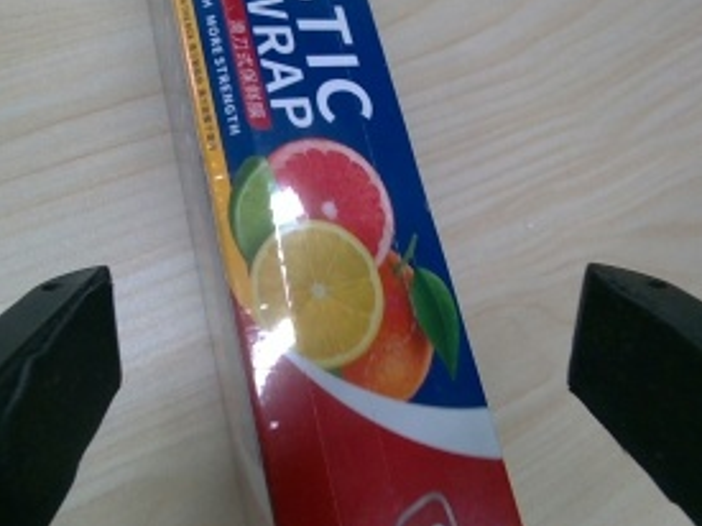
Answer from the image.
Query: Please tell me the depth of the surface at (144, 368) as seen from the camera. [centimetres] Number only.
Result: 15.1
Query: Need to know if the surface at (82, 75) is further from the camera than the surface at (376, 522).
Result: Yes.
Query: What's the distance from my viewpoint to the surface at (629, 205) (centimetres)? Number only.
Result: 21.7
